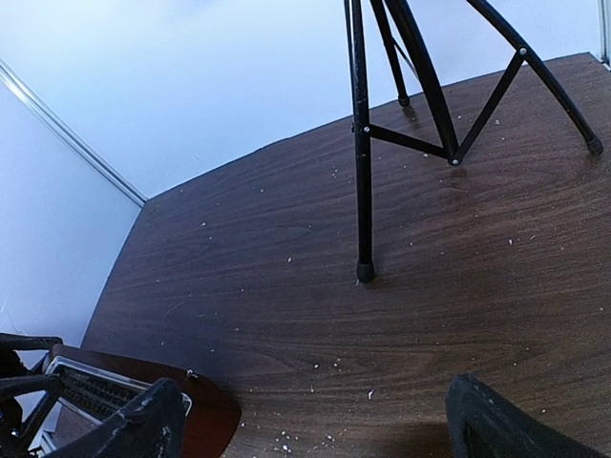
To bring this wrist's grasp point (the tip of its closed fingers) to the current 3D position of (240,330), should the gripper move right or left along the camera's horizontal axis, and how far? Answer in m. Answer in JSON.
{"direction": "left", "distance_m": 0.090}

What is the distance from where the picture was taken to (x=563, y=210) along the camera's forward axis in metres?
0.257

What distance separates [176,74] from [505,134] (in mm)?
581

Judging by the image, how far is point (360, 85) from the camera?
23.7 centimetres

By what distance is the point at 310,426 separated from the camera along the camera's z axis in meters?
0.270

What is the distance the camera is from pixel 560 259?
0.235 metres

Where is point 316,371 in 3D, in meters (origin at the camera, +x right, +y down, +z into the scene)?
(0.007, 0.146, 0.305)

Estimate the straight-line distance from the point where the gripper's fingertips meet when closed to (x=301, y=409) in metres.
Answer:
0.232

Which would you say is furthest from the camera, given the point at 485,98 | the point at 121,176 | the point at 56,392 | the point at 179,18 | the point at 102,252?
the point at 121,176

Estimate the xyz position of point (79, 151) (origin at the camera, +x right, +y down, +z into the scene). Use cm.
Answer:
(-65.0, -21.3, 74.0)

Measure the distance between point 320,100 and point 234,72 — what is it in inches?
6.58

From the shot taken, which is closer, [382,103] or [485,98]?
[485,98]

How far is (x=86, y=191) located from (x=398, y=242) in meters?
0.840

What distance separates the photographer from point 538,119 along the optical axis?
13.08 inches

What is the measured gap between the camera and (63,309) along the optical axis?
0.636 m

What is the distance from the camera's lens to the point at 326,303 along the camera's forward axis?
0.351 metres

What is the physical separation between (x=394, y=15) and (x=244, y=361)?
0.393m

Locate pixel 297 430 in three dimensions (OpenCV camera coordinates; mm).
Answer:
(-12, 199, 274)

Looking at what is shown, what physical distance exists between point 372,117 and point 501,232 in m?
0.312

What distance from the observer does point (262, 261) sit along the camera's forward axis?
445mm

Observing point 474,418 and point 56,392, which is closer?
point 474,418

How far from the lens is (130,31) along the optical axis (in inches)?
18.97

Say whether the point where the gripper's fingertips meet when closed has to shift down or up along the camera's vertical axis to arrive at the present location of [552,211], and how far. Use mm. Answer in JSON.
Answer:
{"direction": "up", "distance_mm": 70}

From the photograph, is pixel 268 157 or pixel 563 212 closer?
pixel 563 212

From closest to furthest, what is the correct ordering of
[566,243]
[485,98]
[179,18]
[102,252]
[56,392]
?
[56,392] → [566,243] → [485,98] → [179,18] → [102,252]

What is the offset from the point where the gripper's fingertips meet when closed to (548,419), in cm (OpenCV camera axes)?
(18.1, 9.2, 7.8)

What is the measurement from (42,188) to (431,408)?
36.64 inches
